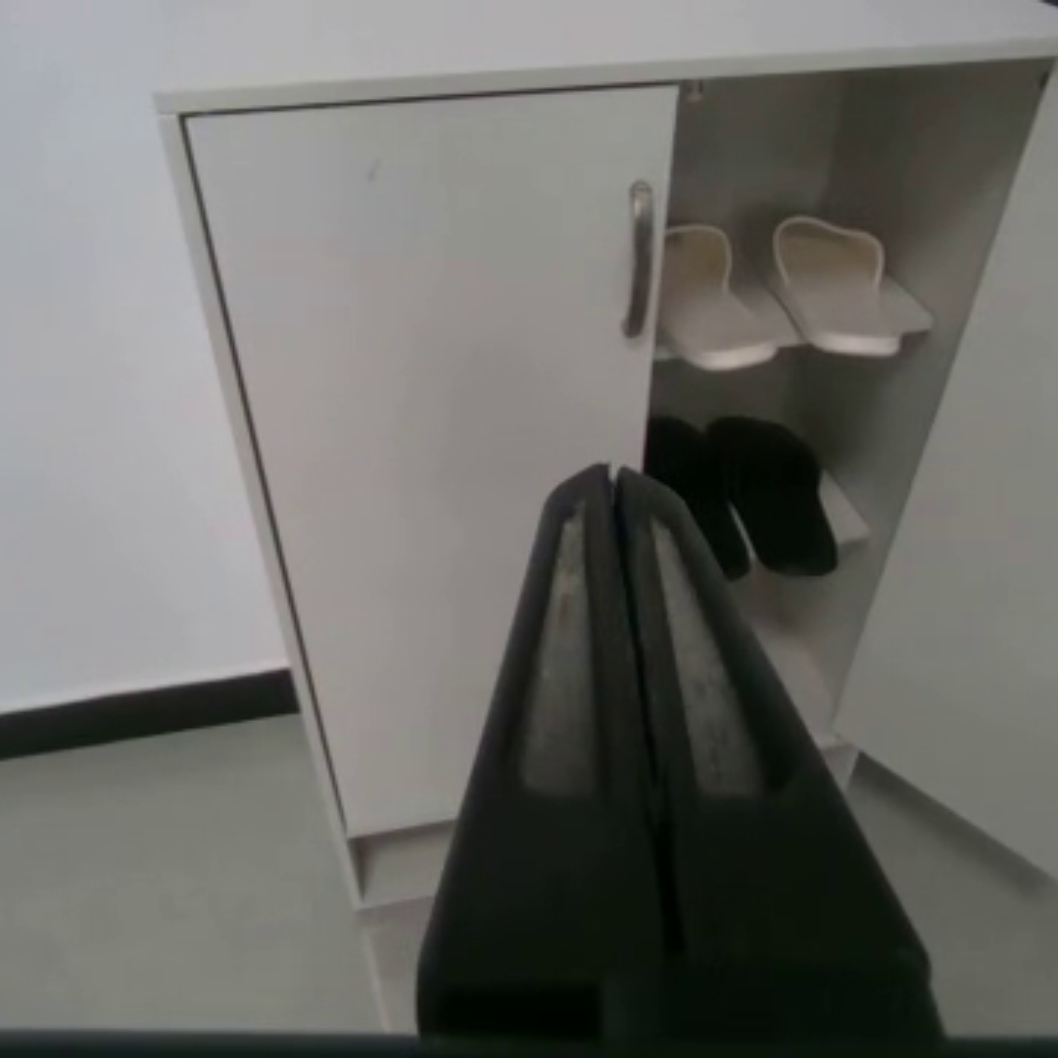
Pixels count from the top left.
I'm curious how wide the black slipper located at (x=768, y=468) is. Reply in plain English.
Looks like 9.1 cm.
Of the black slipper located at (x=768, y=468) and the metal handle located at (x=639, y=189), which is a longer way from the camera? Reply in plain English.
the black slipper
